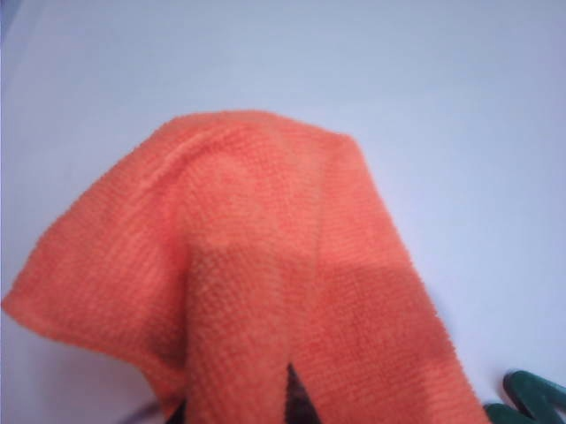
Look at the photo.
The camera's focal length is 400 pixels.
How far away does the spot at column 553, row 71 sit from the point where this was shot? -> I'd estimate 19.4 centimeters.
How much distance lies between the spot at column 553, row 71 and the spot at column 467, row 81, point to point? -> Around 4.1 centimeters, point to point.
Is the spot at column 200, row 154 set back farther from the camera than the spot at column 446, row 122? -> Nope.
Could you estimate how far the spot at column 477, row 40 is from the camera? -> About 20.9 centimeters from the camera.
